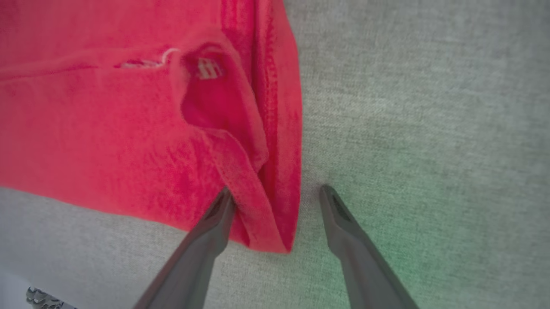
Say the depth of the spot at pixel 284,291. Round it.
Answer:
11 cm.
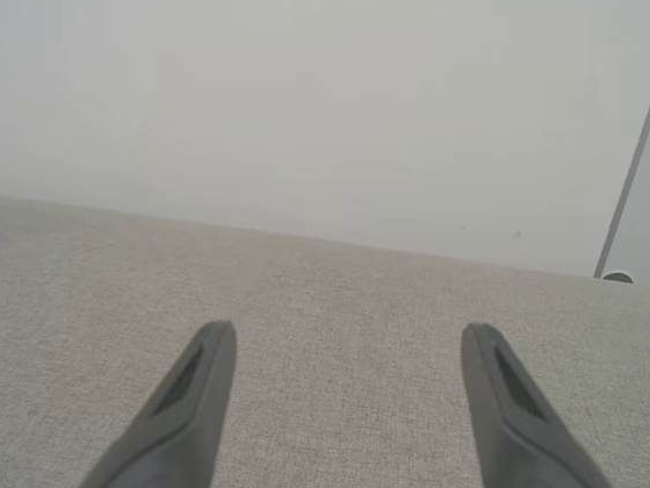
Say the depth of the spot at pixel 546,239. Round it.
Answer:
68 cm.
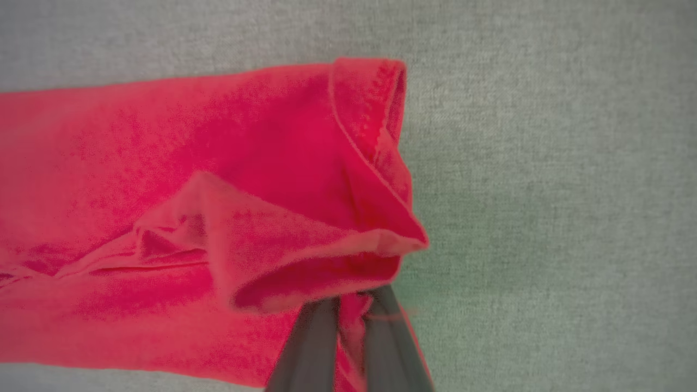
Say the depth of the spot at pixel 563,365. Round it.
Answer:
13 cm.
